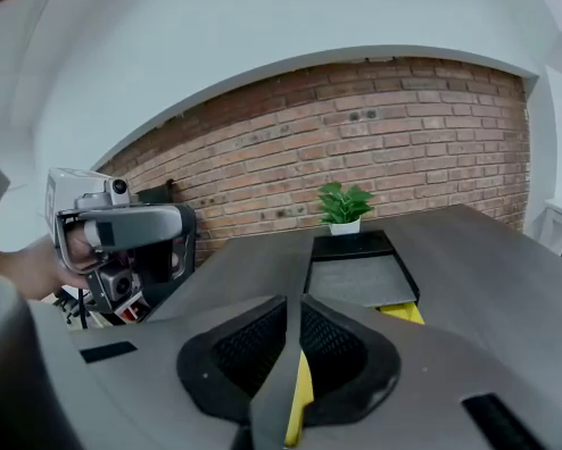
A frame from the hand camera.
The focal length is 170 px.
- I want to know how far the spot at pixel (233, 172) is from the camera.
- 29.8 in
- what's the gap in depth from the spot at pixel (247, 82) to the spot at pixel (391, 203)
- 4.4 in
- What's the camera's distance to the spot at pixel (206, 201)?
- 33.2 in
